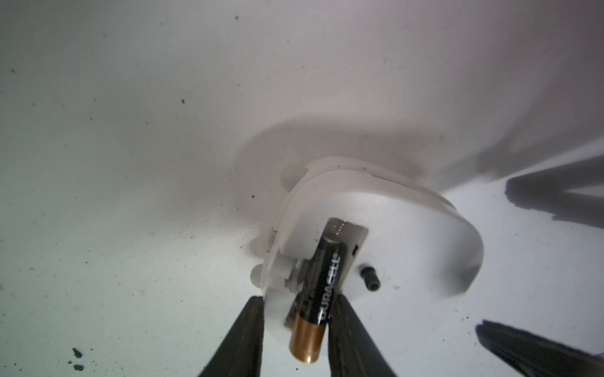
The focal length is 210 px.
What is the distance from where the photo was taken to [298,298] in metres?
0.09

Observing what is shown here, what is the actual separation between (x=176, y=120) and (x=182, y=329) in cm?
13.8

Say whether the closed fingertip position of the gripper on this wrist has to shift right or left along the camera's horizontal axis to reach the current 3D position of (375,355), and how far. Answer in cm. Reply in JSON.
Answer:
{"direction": "right", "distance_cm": 2.2}

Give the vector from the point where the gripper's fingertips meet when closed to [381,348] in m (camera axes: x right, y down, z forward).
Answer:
(0.043, 0.028, 0.013)

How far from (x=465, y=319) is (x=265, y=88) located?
20.3 cm

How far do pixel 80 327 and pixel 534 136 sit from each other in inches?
11.58

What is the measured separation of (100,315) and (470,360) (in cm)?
28.7

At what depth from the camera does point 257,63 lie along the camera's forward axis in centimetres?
8.8

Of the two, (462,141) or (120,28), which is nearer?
(120,28)

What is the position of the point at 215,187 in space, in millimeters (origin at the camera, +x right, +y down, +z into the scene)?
(-43, 1, 110)

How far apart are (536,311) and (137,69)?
0.937 ft

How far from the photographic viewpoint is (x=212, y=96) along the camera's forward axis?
0.304 feet

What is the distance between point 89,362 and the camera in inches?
6.29

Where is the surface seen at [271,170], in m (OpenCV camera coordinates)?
(-0.014, -0.008, 0.107)

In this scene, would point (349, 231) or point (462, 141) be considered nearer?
point (349, 231)

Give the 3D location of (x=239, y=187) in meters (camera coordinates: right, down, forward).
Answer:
(-0.031, 0.001, 0.111)

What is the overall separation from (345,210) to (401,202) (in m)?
0.02

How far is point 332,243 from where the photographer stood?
84mm

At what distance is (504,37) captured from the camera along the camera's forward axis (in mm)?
88

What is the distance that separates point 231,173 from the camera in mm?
107

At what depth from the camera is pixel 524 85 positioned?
3.76 inches

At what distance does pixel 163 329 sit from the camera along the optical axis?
150mm

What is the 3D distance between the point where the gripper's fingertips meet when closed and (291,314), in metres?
0.006

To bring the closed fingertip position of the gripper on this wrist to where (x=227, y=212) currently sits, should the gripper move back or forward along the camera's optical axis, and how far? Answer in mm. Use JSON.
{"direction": "forward", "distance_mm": 21}

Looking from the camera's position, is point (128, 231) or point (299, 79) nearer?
point (299, 79)
